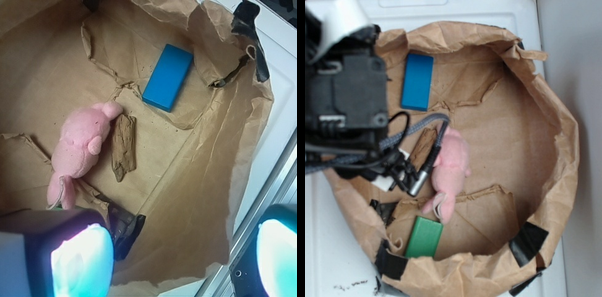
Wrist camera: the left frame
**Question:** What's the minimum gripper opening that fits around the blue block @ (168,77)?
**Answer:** about 3.0 centimeters

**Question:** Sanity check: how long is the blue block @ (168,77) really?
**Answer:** about 6.3 centimeters

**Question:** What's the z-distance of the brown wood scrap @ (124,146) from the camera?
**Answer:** about 19.5 centimeters

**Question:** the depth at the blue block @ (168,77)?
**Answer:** about 19.7 centimeters

